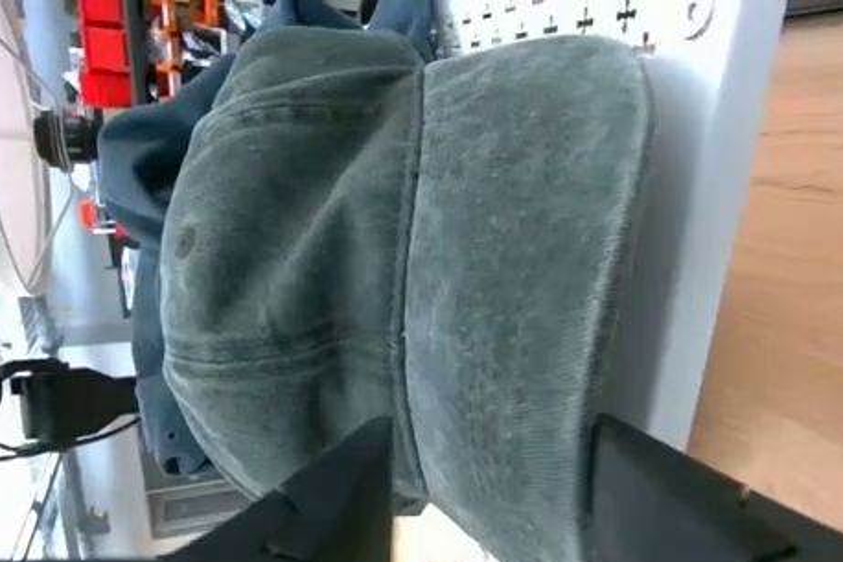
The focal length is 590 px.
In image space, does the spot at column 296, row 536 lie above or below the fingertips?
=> below
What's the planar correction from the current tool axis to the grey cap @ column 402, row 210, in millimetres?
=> left: 17 millimetres; up: 33 millimetres
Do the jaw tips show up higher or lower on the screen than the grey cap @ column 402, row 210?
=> lower
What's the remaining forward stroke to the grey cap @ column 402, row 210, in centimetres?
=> ~5.5 centimetres
